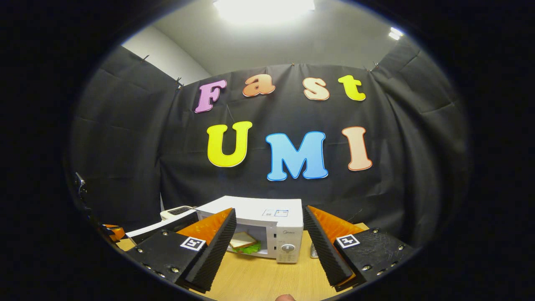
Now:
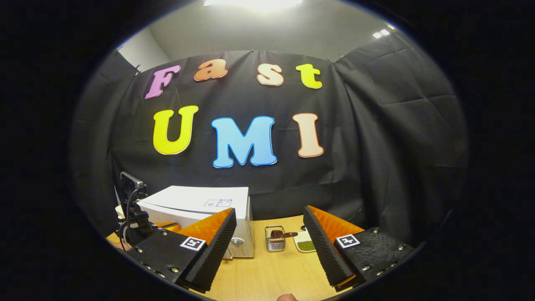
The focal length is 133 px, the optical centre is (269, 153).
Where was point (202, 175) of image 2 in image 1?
[256, 187]
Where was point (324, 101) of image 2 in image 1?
[370, 113]
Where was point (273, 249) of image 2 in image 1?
[317, 257]
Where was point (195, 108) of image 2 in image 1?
[249, 123]
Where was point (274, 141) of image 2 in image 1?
[325, 155]
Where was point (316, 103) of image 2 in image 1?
[362, 115]
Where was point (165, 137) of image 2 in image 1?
[220, 150]
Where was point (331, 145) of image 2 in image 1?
[378, 157]
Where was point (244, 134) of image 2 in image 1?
[297, 149]
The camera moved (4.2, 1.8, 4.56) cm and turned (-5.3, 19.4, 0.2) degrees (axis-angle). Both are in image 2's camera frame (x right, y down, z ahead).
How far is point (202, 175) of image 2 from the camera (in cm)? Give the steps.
In image 1: (256, 187)
Lens distortion: too large to triangulate
Depth by eye ~ 63.4 cm
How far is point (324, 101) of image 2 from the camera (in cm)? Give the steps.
In image 1: (370, 113)
Lens distortion: too large to triangulate
Depth by eye ~ 79.4 cm
